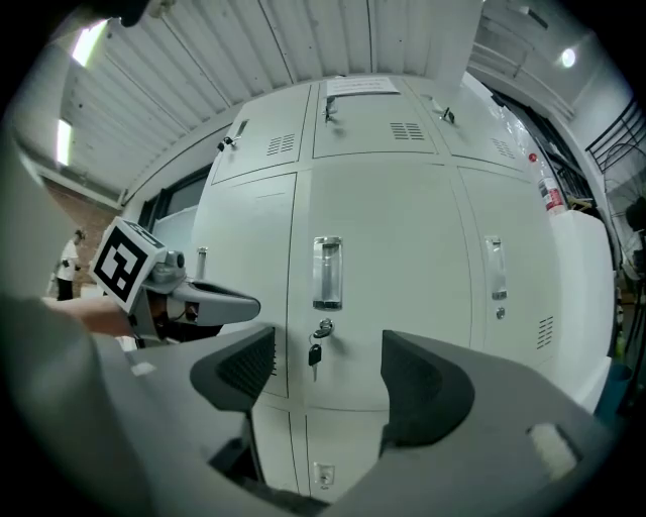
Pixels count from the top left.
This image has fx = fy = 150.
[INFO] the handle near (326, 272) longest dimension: 11cm
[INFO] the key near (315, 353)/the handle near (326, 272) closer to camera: The key
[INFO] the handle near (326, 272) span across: 4cm
